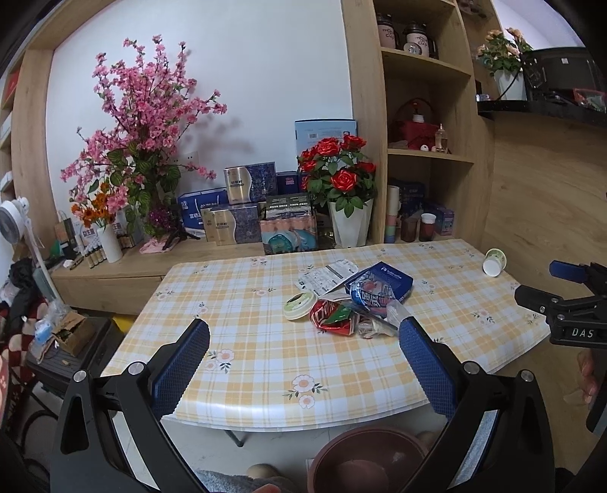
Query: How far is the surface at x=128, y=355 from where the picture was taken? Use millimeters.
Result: 403 mm
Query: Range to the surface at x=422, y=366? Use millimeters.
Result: 82 mm
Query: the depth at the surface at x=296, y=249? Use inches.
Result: 33.3 in
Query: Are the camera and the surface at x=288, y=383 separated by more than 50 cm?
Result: No
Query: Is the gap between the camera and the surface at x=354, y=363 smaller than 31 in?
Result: Yes
